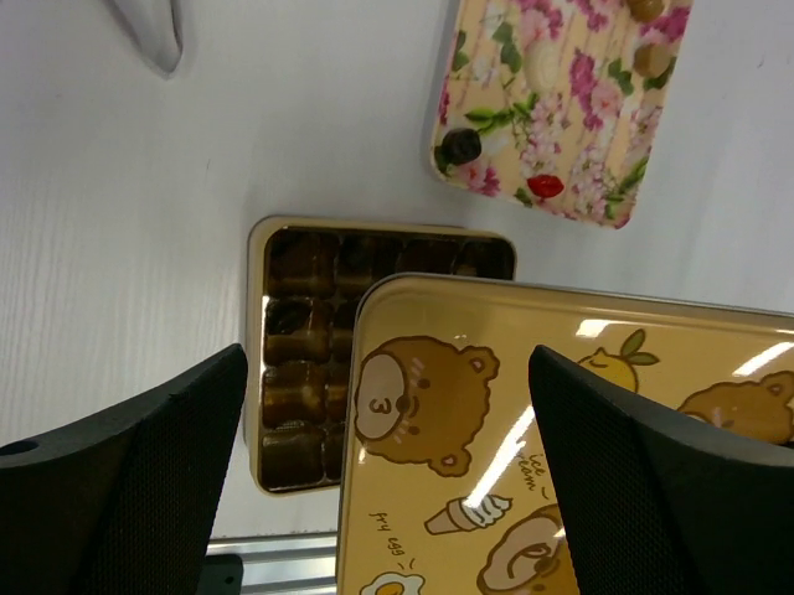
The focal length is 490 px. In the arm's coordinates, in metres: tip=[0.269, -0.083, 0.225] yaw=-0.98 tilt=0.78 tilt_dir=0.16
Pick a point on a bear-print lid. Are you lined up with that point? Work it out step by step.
Bear-print lid: pixel (450, 511)
Spot straight below the gripper: (358, 337)
Error right in the picture ≈ 0.038 m
Error up in the picture ≈ -0.077 m
Picture right, in the arm's axes = (cos(yaw), sin(yaw)) = (cos(-0.98), sin(-0.98)) = (0.557, -0.830)
Picture up, in the arm's axes = (-sin(yaw), cos(yaw)) = (0.830, 0.557)
Move = error right · picture right + error up · picture up = 0.038 · (0.557, -0.830) + (-0.077) · (0.830, 0.557) = (-0.043, -0.074) m
Target = tip + move = (0.269, -0.083) + (-0.043, -0.074) = (0.226, -0.157) m
Length of the move = √((-0.043)² + (-0.074)²) = 0.086 m
Lined up (within 0.02 m)? 0.086 ≥ 0.02, so no
